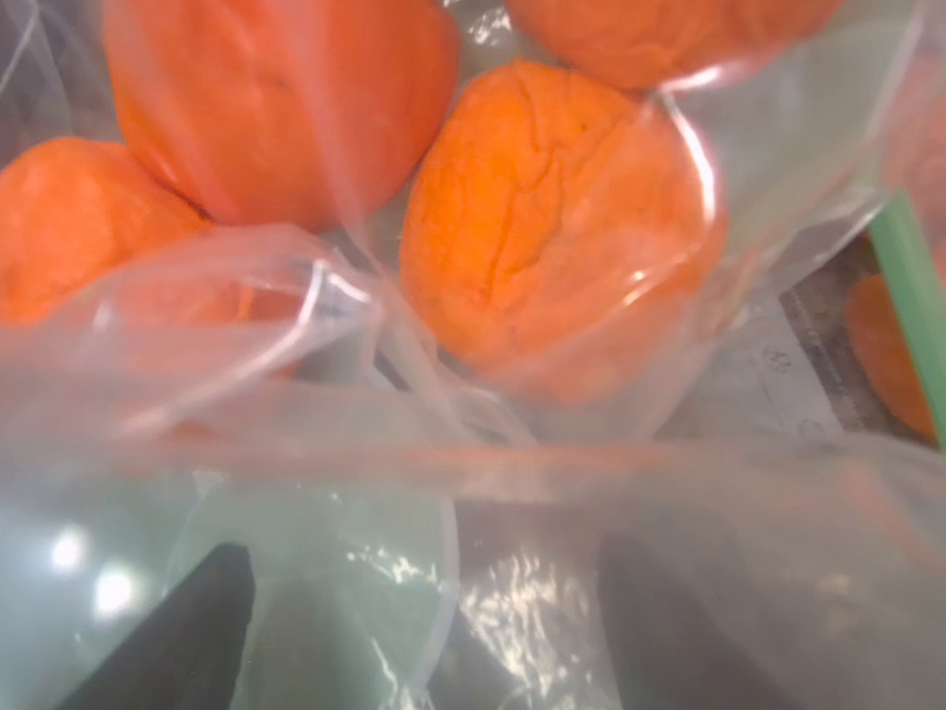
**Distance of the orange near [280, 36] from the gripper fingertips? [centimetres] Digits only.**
10.0

